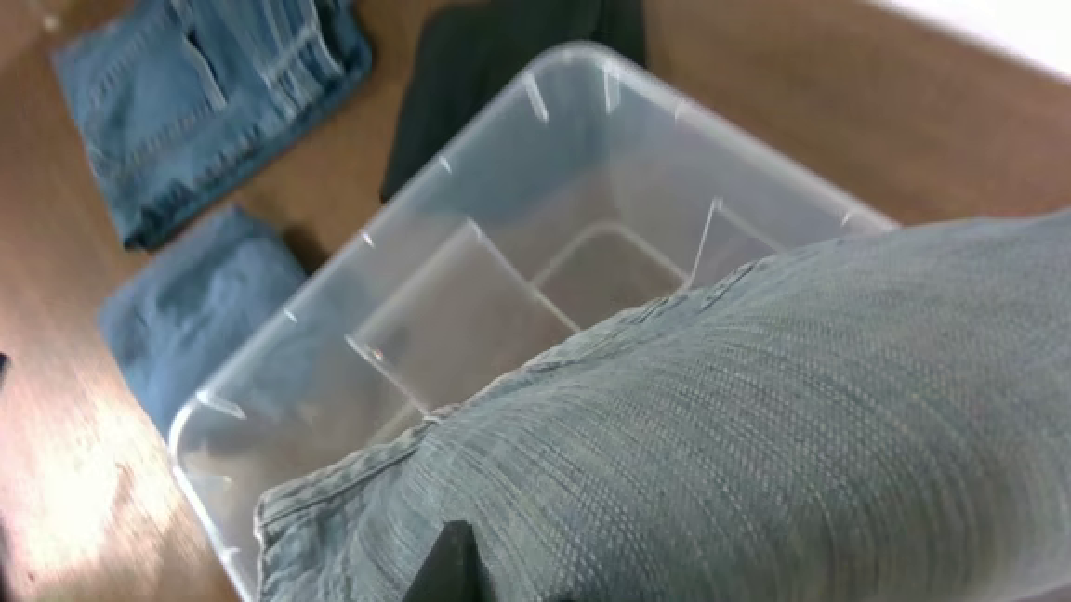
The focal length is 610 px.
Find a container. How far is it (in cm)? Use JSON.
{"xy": [599, 196], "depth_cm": 35.1}
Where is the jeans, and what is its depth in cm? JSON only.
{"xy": [207, 77], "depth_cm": 51.6}
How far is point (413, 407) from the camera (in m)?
0.353
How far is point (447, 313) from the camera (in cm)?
32.5
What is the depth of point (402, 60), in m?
0.517
